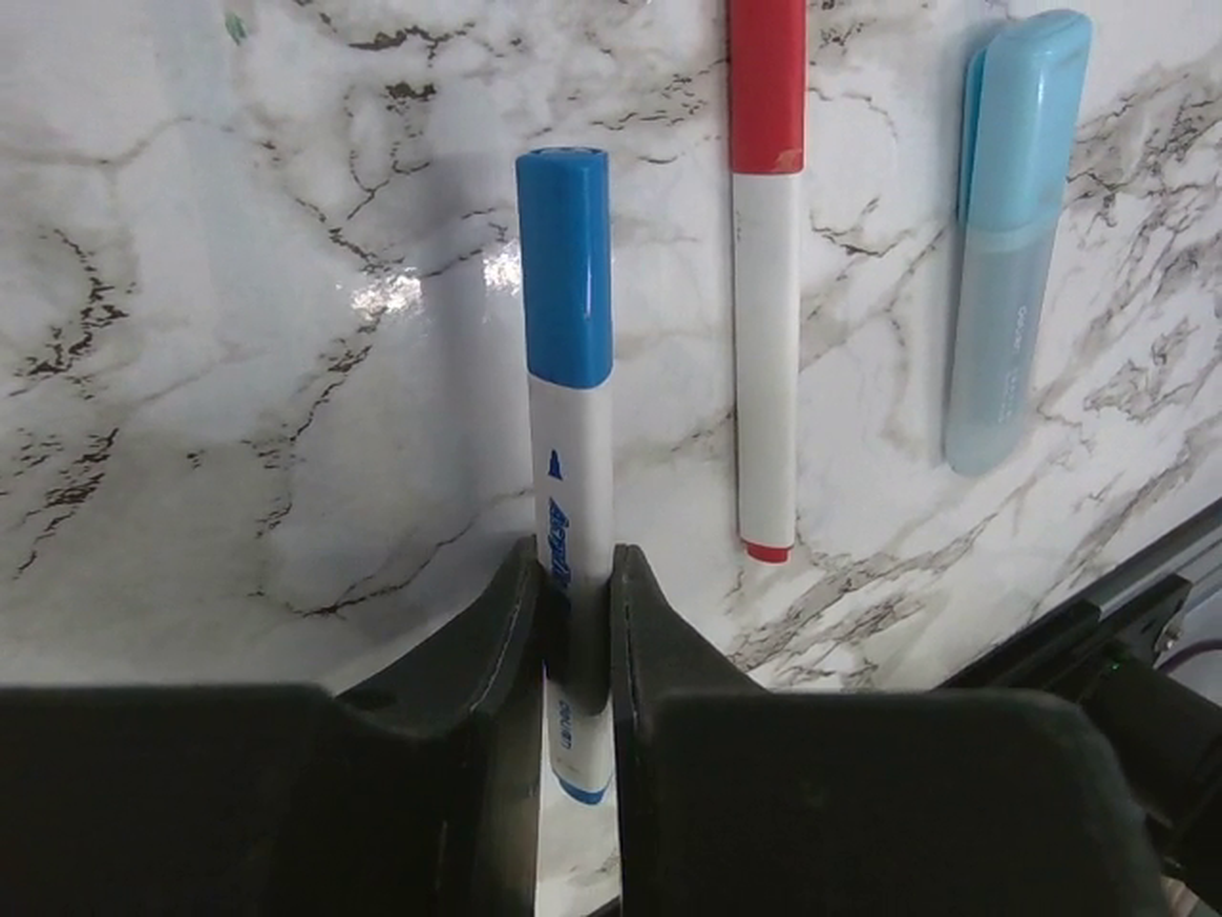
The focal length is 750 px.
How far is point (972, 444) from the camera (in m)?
0.213
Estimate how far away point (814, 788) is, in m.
0.031
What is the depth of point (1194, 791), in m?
0.330
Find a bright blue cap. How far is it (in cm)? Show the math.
Pixel: (562, 180)
Endpoints: (560, 147), (573, 386)
Apparent span = sqrt((573 - 560)^2 + (386 - 147)^2) = 239 px
Physical span ≈ 3.1 cm
Distance = focal length * physical span / apparent span = 750 * 3.1 / 239 = 9.7 cm
